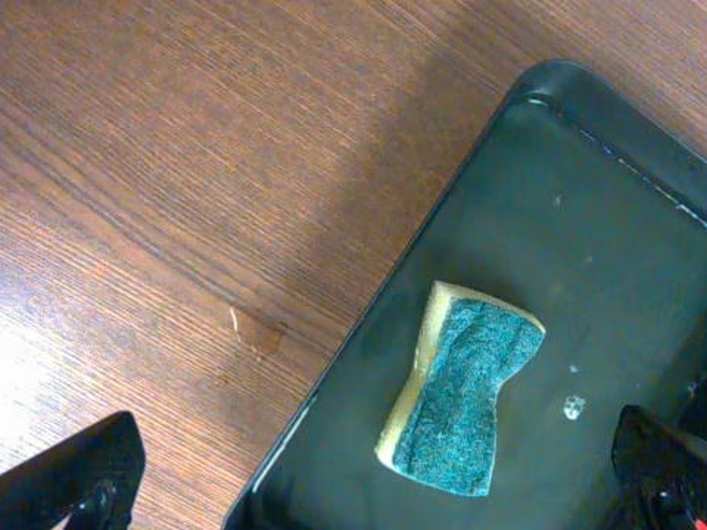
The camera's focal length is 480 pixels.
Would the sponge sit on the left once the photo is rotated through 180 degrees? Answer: yes
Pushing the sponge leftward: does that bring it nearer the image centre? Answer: yes
